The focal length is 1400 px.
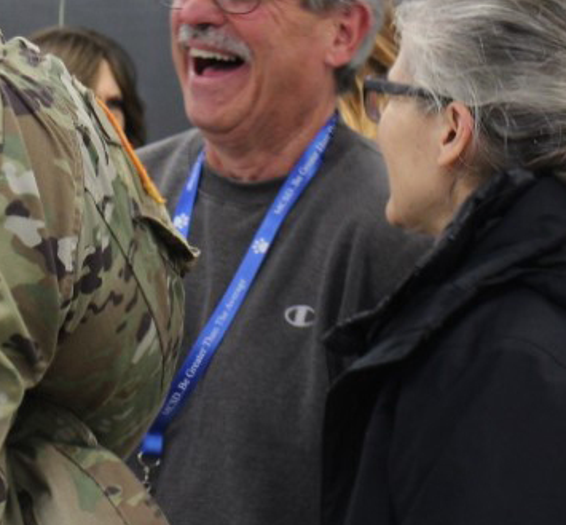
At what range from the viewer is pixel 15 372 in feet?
3.45

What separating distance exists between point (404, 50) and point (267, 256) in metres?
0.35

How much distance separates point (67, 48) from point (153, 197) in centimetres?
168

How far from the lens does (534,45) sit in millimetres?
1522

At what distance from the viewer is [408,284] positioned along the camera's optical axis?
1471 millimetres

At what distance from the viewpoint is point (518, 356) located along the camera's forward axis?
4.45ft

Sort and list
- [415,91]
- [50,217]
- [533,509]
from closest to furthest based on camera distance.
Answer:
1. [50,217]
2. [533,509]
3. [415,91]

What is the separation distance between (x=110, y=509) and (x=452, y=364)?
40 cm

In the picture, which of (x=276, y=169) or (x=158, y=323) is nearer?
(x=158, y=323)

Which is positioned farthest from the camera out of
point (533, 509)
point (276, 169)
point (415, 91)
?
point (276, 169)

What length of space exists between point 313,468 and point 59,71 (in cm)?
75

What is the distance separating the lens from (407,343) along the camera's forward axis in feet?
4.64

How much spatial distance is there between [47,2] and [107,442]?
193 cm

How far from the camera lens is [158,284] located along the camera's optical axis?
117 centimetres

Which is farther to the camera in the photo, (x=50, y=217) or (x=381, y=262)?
(x=381, y=262)

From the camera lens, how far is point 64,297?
1060mm

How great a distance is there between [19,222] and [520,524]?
57 centimetres

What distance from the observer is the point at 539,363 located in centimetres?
135

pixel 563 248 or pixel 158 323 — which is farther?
pixel 563 248

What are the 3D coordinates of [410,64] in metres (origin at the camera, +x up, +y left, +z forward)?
(0.22, -0.14, 1.60)

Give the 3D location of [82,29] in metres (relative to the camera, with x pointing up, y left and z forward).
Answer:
(0.48, 0.41, 2.85)

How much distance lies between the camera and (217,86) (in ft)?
6.25

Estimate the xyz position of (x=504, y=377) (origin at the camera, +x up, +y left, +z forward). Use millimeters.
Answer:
(-106, -205, 1352)
